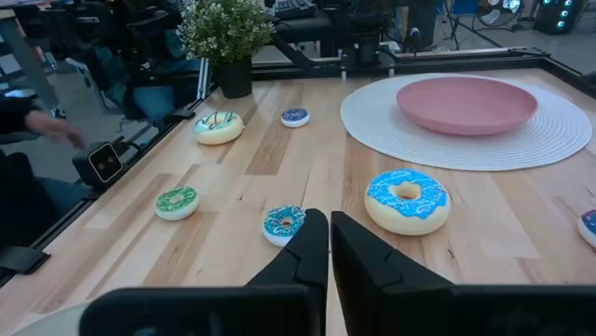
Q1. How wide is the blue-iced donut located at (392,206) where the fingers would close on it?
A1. about 7.7 centimetres

